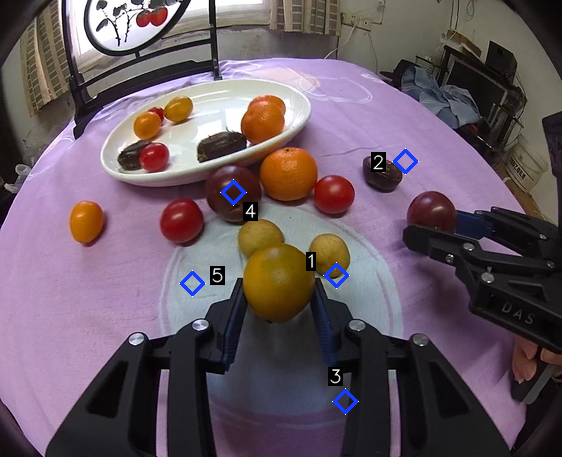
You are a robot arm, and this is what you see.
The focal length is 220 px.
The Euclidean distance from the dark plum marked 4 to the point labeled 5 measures 6.6 cm.
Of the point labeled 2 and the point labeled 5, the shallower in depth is the point labeled 5.
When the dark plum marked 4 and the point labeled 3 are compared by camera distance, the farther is the dark plum marked 4.
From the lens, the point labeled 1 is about 13.1 cm away.
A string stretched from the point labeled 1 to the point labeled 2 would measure 18.6 cm.
